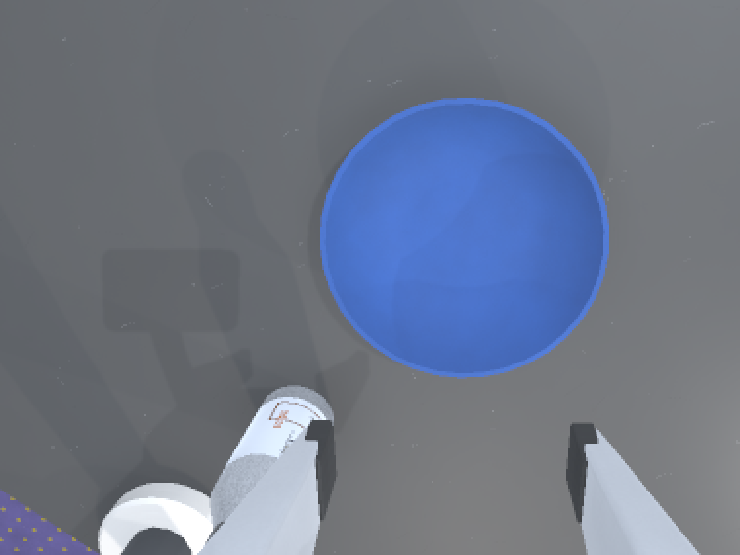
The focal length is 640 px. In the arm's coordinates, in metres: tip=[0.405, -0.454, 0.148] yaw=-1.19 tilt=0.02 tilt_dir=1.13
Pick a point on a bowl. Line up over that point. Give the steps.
Bowl: at (465, 237)
Spot straight below the gripper: (458, 228)
Error right in the picture ≈ 0.004 m
Error up in the picture ≈ -0.006 m
Picture right, in the arm's axes = (cos(yaw), sin(yaw)) = (cos(-1.19), sin(-1.19)) = (0.372, -0.928)
Picture up, in the arm's axes = (-sin(yaw), cos(yaw)) = (0.928, 0.372)
Move = error right · picture right + error up · picture up = 0.004 · (0.372, -0.928) + (-0.006) · (0.928, 0.372) = (-0.004, -0.006) m
Target = tip + move = (0.405, -0.454) + (-0.004, -0.006) = (0.401, -0.460) m
Length of the move = √((-0.004)² + (-0.006)²) = 0.007 m
Lined up before the move (within 0.02 m)? 0.007 < 0.02, so yes
